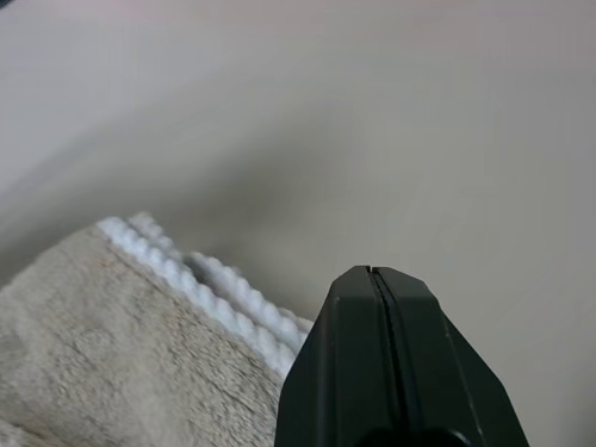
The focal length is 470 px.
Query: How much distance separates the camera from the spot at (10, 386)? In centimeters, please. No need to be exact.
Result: 19
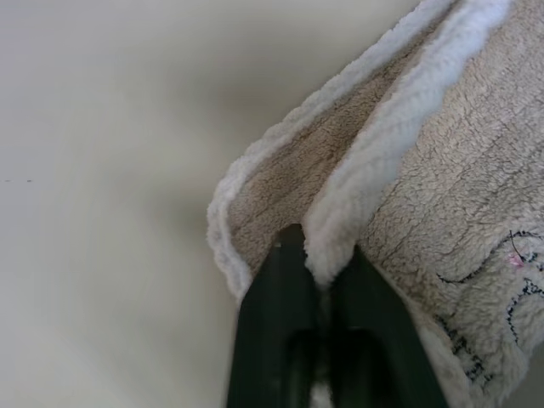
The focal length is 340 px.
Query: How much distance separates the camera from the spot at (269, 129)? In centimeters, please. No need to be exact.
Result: 11
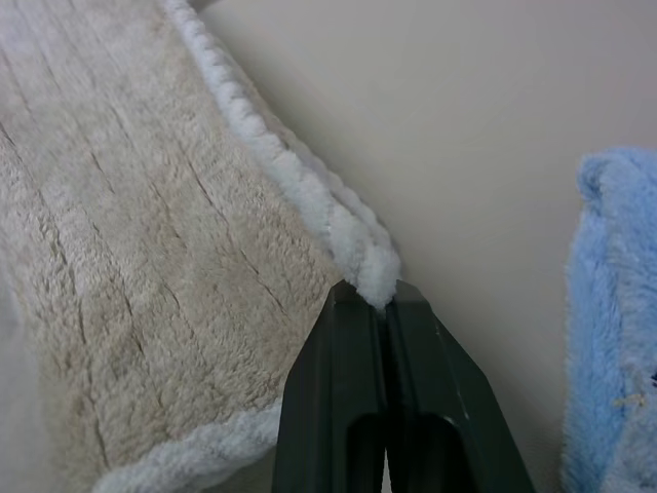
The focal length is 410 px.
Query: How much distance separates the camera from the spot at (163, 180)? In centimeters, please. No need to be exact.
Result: 11
